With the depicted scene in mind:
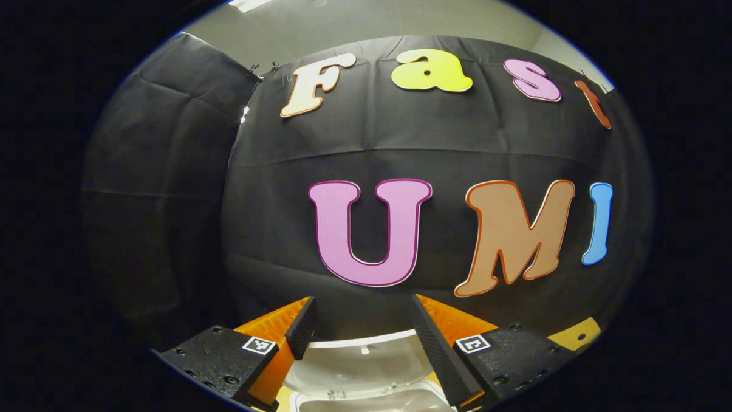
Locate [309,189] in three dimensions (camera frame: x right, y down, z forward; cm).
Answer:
(-14.9, -5.0, 48.8)

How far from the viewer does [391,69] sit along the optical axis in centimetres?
43.4

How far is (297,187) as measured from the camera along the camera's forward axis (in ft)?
1.648

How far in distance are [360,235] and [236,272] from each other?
53.4 centimetres

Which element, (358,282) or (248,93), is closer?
(358,282)

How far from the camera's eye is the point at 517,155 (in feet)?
1.049

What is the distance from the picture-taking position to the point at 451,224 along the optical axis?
377mm

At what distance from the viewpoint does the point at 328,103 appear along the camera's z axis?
1.597 ft

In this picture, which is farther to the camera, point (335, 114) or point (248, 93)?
point (248, 93)

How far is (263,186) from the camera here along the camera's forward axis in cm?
54.0

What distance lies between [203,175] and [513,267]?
964 mm

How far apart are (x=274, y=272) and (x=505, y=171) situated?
27.56 inches

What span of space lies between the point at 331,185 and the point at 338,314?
413 mm

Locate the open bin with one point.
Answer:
(365, 405)

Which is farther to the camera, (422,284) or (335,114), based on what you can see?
(335,114)

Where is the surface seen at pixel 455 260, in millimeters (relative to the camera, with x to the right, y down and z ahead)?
(197, 137, 375)

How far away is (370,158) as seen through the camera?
0.435 metres

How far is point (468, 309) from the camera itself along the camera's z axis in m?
0.363
